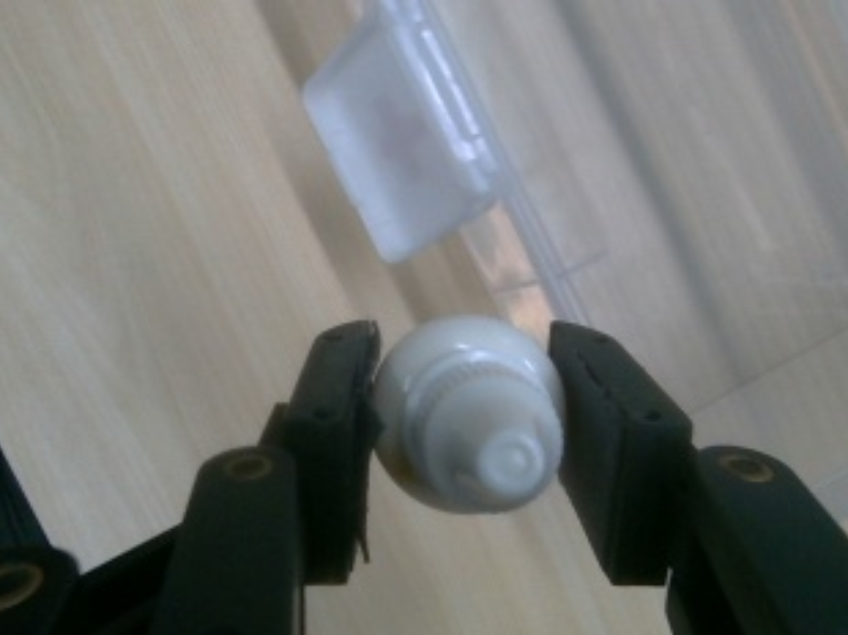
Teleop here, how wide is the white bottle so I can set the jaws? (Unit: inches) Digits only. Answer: 1.0
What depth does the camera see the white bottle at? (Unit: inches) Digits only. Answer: 3.2
